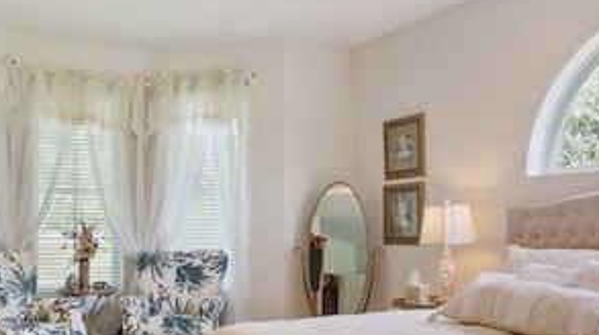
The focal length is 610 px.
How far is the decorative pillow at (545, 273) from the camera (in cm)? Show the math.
Edges: (518, 271), (579, 278)
Actual size ≈ 30.7 cm
Size in the image = √((579 - 518)² + (278 - 271)²) = 61 px
Distance from the camera = focal length × actual size / size in the image = 610 × 30.7 / 61 = 307.0 cm
